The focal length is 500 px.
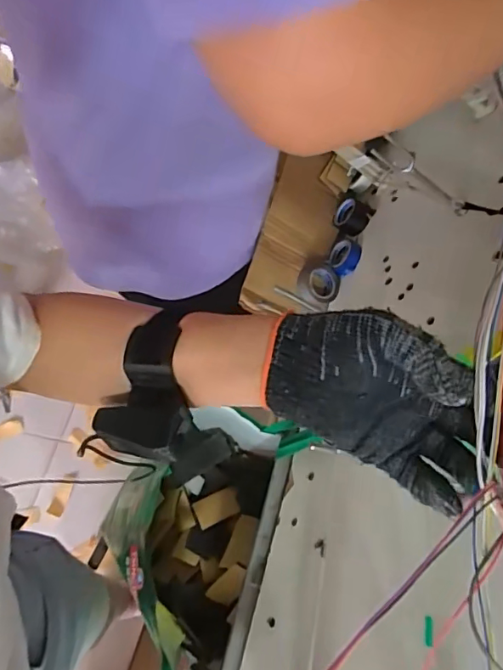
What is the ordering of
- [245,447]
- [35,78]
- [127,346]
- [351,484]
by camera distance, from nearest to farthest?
[127,346] → [35,78] → [351,484] → [245,447]

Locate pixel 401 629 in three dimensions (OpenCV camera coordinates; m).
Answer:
(0.128, 0.247, 0.425)

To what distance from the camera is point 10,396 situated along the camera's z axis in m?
1.458

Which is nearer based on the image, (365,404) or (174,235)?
(365,404)

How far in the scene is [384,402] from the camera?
0.967ft

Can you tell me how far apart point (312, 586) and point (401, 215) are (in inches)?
18.72

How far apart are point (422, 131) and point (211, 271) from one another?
334 millimetres

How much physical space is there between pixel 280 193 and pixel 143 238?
212 mm

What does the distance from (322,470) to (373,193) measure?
0.408 m

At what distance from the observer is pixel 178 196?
0.522 m

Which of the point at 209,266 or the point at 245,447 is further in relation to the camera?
the point at 245,447

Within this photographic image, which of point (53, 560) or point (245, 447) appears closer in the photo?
point (53, 560)

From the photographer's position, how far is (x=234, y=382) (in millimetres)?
324

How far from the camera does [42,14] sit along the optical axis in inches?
14.89

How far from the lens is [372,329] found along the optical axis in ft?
0.885

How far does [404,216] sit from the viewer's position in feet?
2.203

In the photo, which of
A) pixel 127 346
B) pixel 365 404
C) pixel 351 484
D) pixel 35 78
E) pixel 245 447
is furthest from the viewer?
pixel 245 447

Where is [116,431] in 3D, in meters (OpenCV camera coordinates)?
(-0.084, 0.061, 0.335)

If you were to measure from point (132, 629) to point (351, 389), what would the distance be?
157.9 cm

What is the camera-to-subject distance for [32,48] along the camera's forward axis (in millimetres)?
409

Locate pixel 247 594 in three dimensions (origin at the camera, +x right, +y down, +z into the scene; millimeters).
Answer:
(-1, 294, 592)

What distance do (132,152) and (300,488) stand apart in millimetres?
414

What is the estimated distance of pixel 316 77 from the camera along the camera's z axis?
8.81 inches
